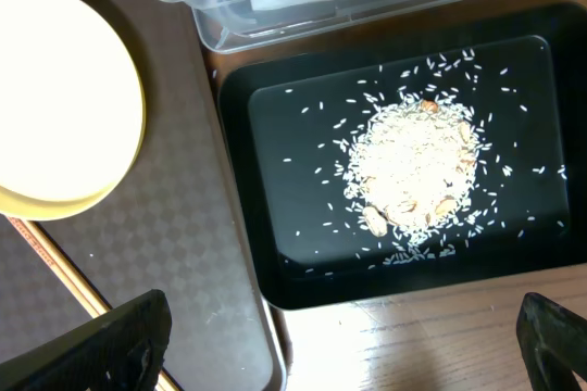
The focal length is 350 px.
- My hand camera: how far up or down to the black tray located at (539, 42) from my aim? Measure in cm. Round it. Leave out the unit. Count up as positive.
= +7
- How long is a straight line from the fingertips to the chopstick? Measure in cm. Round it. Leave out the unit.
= 34
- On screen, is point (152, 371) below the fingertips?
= yes
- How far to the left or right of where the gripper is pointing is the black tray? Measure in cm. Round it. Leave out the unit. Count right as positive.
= +16
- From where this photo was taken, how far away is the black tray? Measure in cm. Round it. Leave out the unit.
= 28
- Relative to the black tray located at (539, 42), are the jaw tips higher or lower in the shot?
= lower
